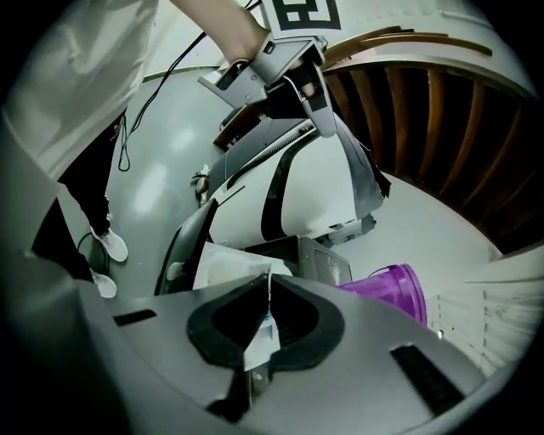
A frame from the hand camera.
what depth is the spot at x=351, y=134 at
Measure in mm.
379 mm.

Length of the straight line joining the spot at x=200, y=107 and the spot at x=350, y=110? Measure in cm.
187.7 cm.

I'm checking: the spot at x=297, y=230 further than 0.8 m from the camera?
No.

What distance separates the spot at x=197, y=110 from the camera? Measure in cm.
127.4 cm.

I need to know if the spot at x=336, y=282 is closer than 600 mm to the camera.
Yes.

